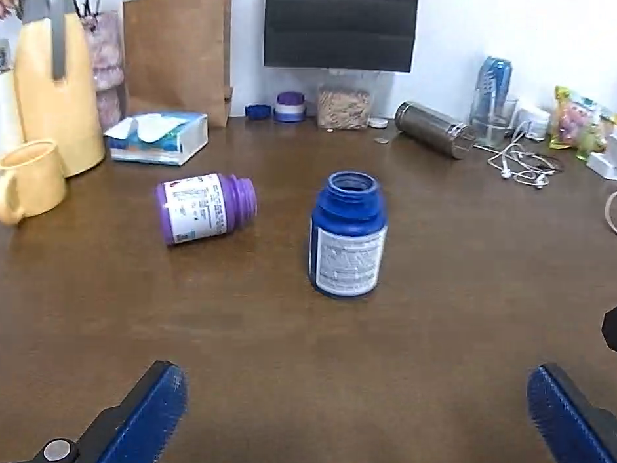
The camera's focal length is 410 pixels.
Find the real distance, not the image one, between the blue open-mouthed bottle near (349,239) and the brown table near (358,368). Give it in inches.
approximately 3.9 inches
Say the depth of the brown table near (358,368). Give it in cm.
approximately 28.8 centimeters
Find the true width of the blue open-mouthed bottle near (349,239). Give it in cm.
approximately 6.1 centimeters
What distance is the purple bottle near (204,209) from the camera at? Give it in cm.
approximately 36.6 centimeters
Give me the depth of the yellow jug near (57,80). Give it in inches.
approximately 15.9 inches
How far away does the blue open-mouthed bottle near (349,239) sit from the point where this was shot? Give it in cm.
approximately 31.3 centimeters
